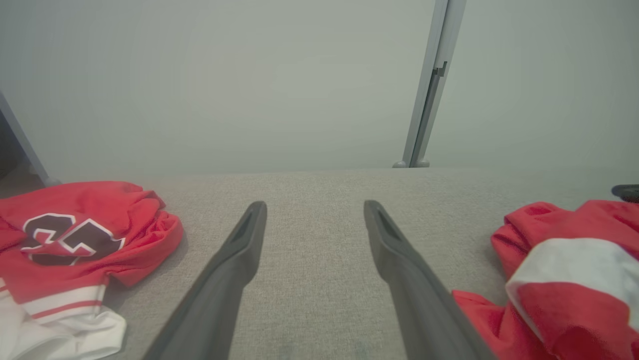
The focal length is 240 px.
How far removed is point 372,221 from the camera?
0.095 metres

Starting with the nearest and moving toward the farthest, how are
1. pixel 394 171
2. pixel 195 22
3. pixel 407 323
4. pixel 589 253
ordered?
pixel 407 323
pixel 589 253
pixel 394 171
pixel 195 22

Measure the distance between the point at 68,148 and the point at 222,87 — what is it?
16.72 inches

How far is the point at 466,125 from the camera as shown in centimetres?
68.9

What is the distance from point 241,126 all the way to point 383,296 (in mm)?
543

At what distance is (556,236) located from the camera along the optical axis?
16.4cm

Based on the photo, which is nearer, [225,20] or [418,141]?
[225,20]

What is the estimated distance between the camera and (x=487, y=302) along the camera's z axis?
0.182 m

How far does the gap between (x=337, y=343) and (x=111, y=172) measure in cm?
73.9

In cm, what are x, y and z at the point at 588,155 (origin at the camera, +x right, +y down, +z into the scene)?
(89.7, -11.8, 77.5)

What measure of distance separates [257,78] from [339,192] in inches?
15.10

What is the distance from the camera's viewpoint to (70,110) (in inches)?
21.22

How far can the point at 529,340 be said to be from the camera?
136mm

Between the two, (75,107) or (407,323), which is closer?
(407,323)

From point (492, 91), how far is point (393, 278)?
77.4cm

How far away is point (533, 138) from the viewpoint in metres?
0.726

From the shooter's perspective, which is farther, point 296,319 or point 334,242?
point 334,242

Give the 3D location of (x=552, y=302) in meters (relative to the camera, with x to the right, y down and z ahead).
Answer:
(0.130, 0.062, 0.131)

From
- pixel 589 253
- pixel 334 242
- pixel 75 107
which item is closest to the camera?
pixel 589 253

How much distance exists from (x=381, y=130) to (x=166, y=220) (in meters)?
0.566

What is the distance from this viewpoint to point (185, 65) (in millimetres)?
527

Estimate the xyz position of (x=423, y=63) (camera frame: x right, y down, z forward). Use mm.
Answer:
(251, -308, 586)

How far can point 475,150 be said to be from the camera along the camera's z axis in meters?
0.734
